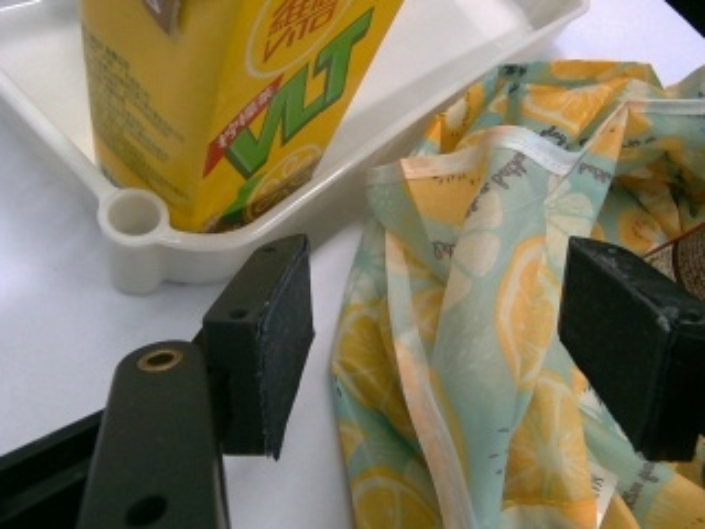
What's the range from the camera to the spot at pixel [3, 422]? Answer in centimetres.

approximately 13.2 centimetres

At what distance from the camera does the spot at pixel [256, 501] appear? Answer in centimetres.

approximately 14.4 centimetres

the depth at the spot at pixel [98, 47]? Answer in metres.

approximately 0.108 metres

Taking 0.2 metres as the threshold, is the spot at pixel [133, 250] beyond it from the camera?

no

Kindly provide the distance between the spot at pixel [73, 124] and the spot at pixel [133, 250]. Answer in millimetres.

approximately 74 millimetres

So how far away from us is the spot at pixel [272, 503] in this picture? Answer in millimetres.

approximately 145 millimetres

